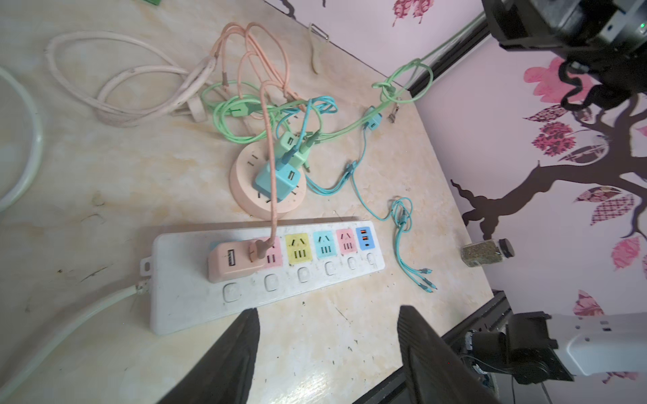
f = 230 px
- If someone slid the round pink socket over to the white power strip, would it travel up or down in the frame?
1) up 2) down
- 2
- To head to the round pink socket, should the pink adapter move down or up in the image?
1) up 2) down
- 1
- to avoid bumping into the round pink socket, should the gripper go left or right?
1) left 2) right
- 2
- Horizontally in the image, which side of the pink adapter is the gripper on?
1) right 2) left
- 1
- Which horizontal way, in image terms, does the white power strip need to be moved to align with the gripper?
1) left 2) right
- 2
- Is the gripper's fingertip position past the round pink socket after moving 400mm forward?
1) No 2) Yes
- 2
